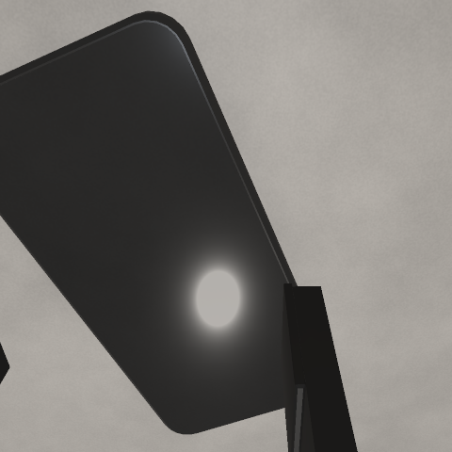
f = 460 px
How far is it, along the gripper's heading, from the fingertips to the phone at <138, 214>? about 52 millimetres
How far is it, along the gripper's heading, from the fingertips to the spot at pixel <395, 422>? about 64 millimetres
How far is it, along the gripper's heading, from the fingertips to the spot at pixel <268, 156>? about 61 millimetres
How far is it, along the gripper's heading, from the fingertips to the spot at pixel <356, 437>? about 63 millimetres
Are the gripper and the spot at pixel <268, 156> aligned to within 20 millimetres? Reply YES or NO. NO
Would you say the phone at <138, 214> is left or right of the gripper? left
